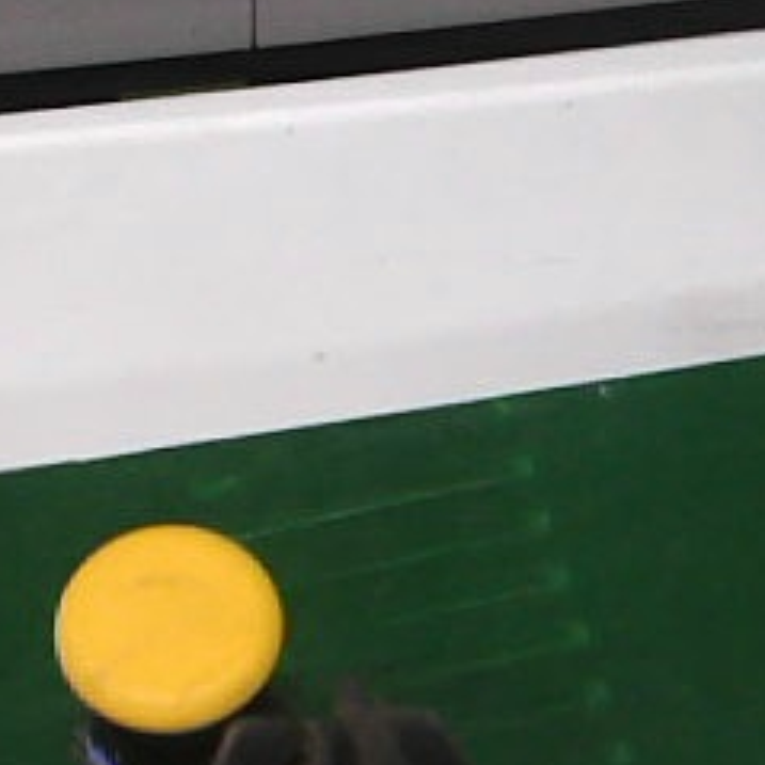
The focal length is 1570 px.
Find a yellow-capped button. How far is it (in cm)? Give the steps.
Location: (171, 625)
Edges: (56, 628), (283, 628)
Span in the image = 283 - 56 = 227 px
True span ≈ 4.0 cm
Depth = focal length · true span / span in the image = 1570 · 4.0 / 227 = 27.7 cm
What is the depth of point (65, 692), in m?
0.33
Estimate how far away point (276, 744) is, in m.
0.11
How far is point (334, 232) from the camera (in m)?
0.49
